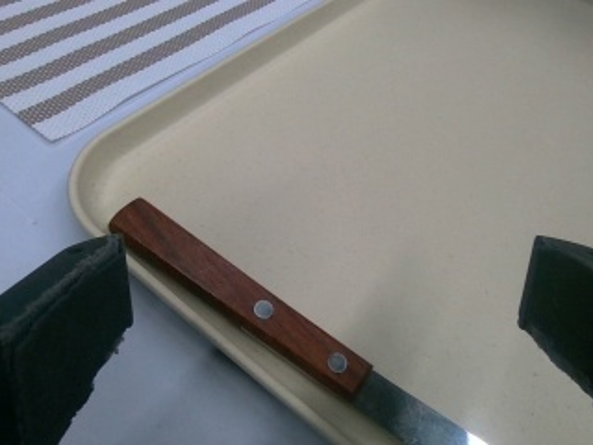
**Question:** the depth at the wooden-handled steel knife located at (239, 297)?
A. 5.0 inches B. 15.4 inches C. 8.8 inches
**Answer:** A. 5.0 inches

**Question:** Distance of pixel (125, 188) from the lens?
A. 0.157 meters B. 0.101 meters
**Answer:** A. 0.157 meters

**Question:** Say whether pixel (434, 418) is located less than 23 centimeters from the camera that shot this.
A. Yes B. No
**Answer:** A. Yes

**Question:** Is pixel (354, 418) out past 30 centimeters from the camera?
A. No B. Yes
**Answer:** A. No

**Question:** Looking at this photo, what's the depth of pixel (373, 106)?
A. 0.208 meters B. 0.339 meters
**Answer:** A. 0.208 meters

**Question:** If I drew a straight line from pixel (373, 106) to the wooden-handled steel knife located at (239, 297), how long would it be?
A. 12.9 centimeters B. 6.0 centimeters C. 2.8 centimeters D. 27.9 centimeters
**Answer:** A. 12.9 centimeters

